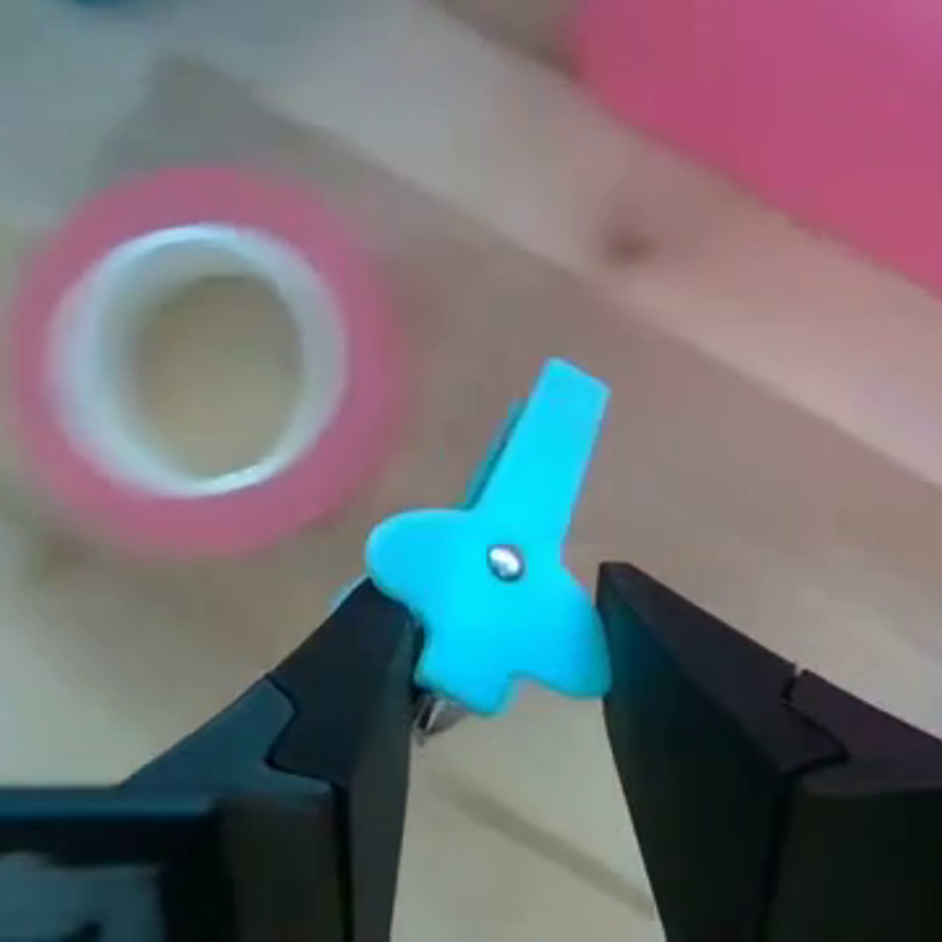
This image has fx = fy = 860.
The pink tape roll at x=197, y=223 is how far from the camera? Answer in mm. 136
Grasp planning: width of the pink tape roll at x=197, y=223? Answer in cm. 6.1
